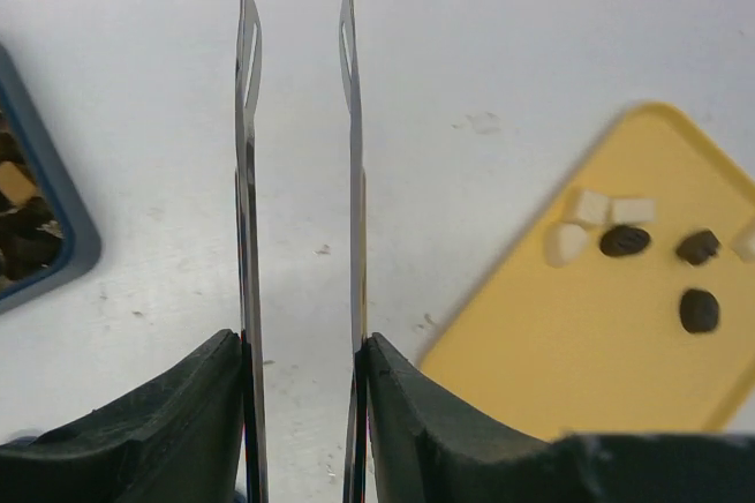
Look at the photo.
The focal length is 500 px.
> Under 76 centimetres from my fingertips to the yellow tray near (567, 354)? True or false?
true
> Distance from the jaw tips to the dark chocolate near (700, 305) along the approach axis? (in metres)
Still 0.150 metres.
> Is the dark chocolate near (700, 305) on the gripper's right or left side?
Right, as far as I can tell.
